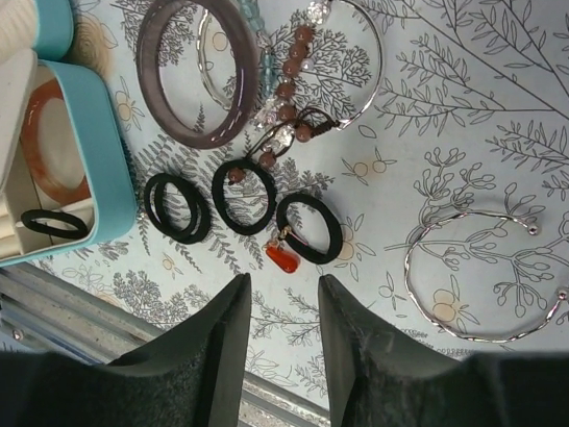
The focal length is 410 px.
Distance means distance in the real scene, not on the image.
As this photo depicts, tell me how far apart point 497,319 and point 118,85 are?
9.51 inches

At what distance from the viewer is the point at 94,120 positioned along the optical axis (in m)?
0.234

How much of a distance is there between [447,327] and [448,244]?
0.043 m

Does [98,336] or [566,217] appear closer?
[566,217]

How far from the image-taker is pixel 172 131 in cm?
22.3

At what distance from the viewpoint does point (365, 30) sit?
175 millimetres

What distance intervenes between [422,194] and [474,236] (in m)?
0.029

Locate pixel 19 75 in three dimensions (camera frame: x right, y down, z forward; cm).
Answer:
(-14.1, -7.3, 21.9)

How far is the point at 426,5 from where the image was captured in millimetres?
163

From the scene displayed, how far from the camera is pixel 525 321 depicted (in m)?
0.179

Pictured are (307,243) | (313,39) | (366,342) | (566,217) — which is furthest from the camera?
(307,243)

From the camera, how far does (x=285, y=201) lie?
0.211m

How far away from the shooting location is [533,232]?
16.7cm

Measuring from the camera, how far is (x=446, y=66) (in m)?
0.166

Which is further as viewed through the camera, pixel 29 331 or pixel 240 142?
pixel 29 331

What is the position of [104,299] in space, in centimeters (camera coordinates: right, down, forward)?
(-14.0, 6.7, 31.5)

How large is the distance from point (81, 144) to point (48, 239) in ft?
0.312

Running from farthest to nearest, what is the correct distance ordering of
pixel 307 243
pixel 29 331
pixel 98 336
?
pixel 29 331 → pixel 98 336 → pixel 307 243

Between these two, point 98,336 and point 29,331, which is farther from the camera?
point 29,331

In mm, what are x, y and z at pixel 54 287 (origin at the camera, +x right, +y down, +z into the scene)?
(-195, 63, 342)

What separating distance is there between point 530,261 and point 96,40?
25.9cm

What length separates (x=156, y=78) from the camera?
227 mm

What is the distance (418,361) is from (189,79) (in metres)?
0.196
